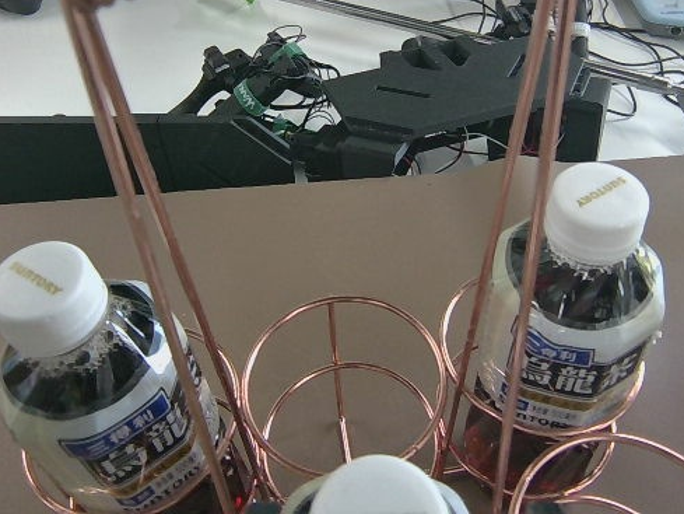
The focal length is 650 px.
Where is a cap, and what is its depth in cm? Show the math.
Location: (46, 293)
Endpoints: (17, 253), (76, 345)
Size in the image = √((76 − 17)² + (345 − 253)²) = 109 px
Actual size ≈ 3.2 cm
Depth = focal length × actual size ÷ size in the image = 650 × 3.2 ÷ 109 = 19.1 cm
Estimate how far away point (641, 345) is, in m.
0.22
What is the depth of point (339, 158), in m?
0.57
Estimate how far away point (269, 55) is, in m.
0.71
